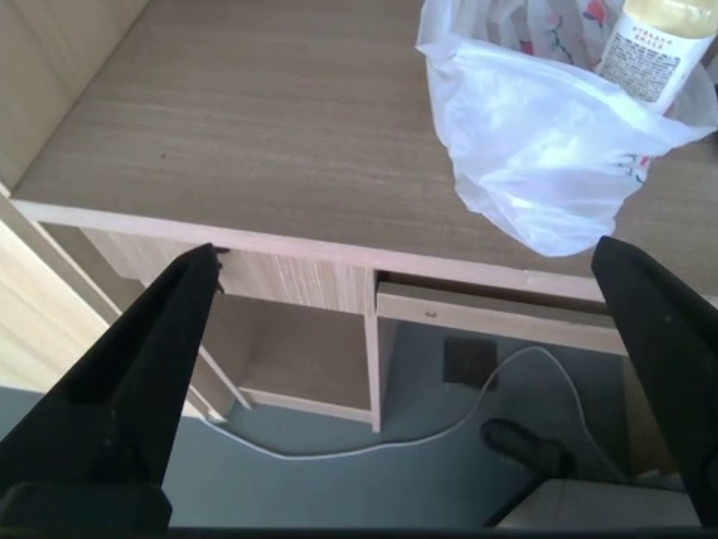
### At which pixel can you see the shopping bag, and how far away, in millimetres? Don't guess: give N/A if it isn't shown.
x=567, y=135, 321 mm

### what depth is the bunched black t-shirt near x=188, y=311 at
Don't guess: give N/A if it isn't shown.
N/A

